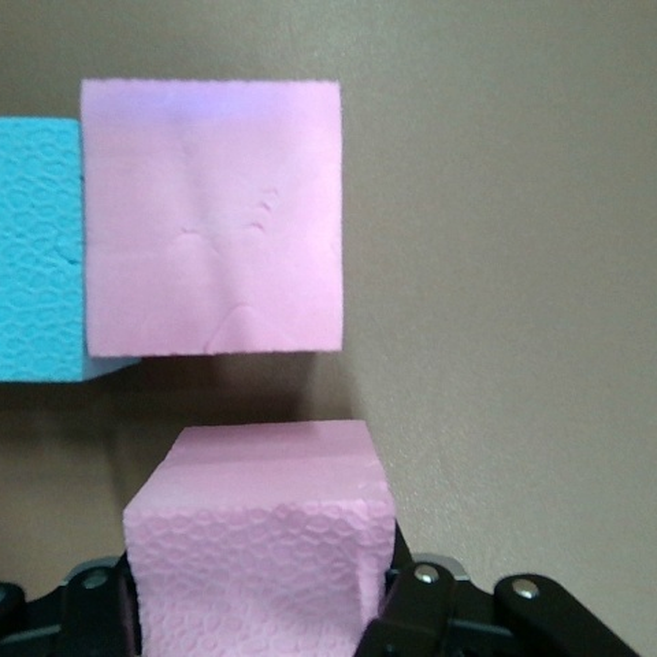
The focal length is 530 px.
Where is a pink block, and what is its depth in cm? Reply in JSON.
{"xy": [214, 256], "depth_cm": 12.4}
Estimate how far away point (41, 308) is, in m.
0.120
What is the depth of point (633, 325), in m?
0.194
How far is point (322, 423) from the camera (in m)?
0.175
